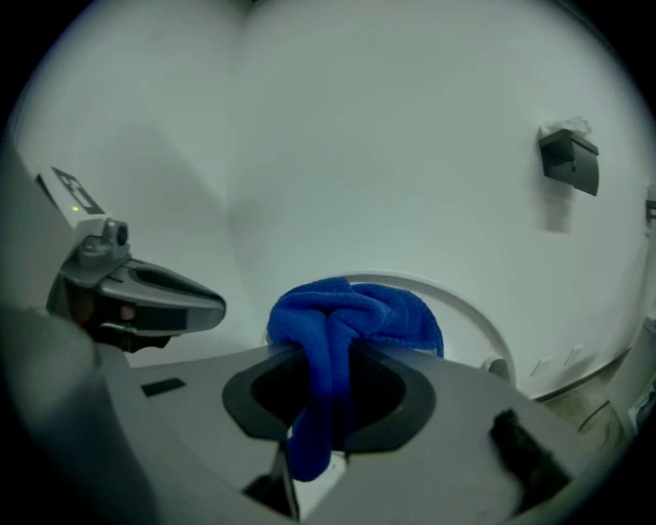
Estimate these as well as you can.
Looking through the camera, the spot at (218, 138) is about 0.432 m away.
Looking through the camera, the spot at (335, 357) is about 0.087 m away.
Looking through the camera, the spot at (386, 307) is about 0.095 m away.
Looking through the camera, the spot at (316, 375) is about 0.086 m away.
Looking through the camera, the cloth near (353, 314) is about 0.092 m away.
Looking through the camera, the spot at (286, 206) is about 0.441 m away.
